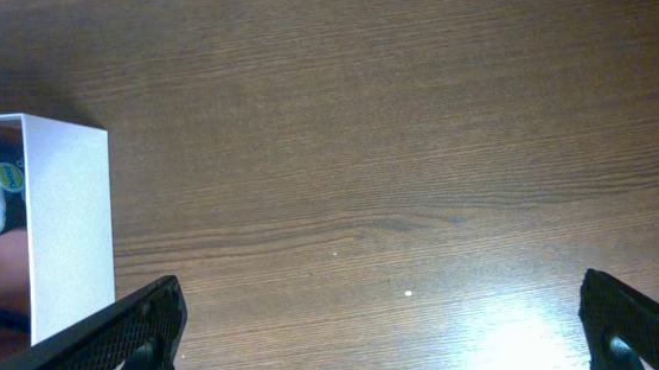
- What's the approach distance from the fingertips to the box at (68, 205)?
- approx. 7.5 inches
- In order to align with the box at (68, 205), should the arm translate left or right?
- left
